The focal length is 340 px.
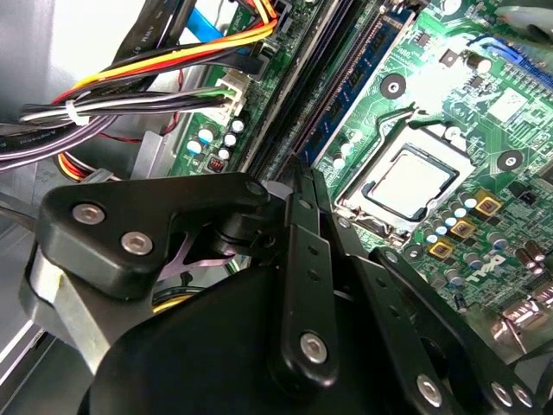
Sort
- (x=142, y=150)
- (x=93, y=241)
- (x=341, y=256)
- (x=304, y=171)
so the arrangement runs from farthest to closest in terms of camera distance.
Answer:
(x=142, y=150) → (x=304, y=171) → (x=341, y=256) → (x=93, y=241)

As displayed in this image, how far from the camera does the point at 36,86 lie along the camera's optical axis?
0.653ft

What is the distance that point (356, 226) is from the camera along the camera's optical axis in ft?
0.674

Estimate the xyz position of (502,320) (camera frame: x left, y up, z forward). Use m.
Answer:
(-0.156, -0.079, 0.233)

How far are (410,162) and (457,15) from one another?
0.067 m

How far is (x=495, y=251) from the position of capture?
0.682 ft

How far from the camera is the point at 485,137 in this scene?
17.0cm

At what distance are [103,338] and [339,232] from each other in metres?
0.083

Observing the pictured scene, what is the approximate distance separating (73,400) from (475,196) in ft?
0.858

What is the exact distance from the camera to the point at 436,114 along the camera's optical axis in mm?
167

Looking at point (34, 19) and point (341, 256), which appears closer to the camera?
point (341, 256)

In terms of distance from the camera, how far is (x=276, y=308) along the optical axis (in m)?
0.076

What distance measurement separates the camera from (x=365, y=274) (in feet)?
0.322

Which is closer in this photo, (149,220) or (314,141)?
(149,220)

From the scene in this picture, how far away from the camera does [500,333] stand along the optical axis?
0.225m

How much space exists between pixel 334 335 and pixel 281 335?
0.041 feet

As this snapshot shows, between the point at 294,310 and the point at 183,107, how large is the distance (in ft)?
0.317

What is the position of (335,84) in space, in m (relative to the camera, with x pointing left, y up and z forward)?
(-0.028, 0.057, 0.162)

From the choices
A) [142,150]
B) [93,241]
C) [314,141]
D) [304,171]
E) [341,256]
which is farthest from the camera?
[142,150]

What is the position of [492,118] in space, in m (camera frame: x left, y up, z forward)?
(-0.106, 0.042, 0.165)

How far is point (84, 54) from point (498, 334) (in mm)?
305

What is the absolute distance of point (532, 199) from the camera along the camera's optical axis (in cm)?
18.3

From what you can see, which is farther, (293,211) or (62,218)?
(293,211)
